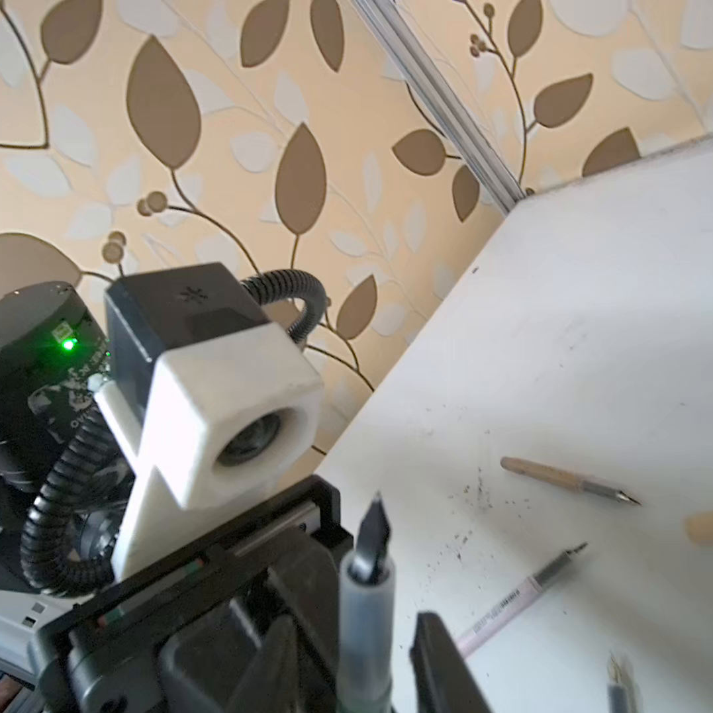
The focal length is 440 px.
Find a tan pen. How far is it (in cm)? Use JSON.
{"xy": [555, 475], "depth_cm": 33.9}
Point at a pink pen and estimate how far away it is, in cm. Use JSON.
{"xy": [523, 594], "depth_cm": 29.6}
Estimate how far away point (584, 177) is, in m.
0.633
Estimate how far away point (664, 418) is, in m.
0.311
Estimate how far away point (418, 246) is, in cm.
77.8
